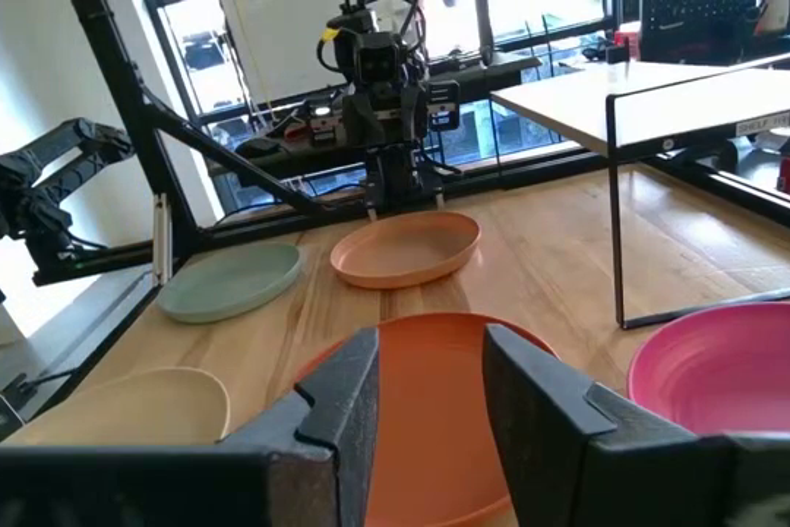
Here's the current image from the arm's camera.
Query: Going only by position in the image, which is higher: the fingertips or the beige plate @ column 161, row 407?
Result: The fingertips
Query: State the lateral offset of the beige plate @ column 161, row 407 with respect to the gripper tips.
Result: Left by 20.9 centimetres
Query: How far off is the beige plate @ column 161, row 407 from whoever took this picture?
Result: 41.3 centimetres
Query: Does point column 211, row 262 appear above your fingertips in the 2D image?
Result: Yes
